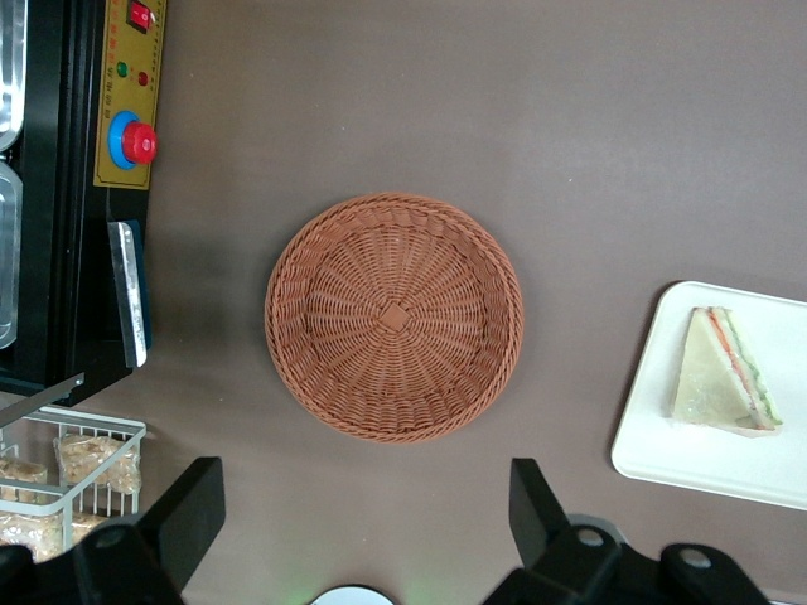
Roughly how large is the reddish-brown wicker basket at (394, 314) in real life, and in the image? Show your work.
Physical span: about 29.1 cm
Edges: (265, 317), (522, 317)
Span in the image = 522 - 265 = 257 px
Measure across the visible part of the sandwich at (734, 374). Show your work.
Physical span: about 11.0 cm
Edges: (724, 428), (742, 336)
Span in the image = sqrt((742 - 724)^2 + (428 - 336)^2) = 94 px
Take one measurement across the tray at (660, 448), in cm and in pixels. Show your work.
Physical span: about 26.5 cm
Edges: (707, 490), (744, 292)
Span in the image = sqrt((744 - 707)^2 + (490 - 292)^2) = 201 px
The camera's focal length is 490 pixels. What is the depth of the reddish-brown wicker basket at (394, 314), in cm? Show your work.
Depth = focal length * physical span / span in the image = 490 * 29.1 / 257 = 55.5 cm
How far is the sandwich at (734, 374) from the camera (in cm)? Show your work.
Depth = focal length * physical span / span in the image = 490 * 11.0 / 94 = 57.3 cm
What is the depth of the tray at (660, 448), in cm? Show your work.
Depth = focal length * physical span / span in the image = 490 * 26.5 / 201 = 64.6 cm
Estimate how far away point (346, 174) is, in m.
0.571
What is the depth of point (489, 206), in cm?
57.3
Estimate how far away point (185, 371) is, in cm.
63.8
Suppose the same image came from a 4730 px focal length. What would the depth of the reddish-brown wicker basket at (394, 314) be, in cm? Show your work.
Depth = focal length * physical span / span in the image = 4730 * 29.1 / 257 = 535.6 cm
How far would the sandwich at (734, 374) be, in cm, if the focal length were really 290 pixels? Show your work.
Depth = focal length * physical span / span in the image = 290 * 11.0 / 94 = 33.9 cm
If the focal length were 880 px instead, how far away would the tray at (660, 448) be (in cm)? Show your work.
Depth = focal length * physical span / span in the image = 880 * 26.5 / 201 = 116.0 cm
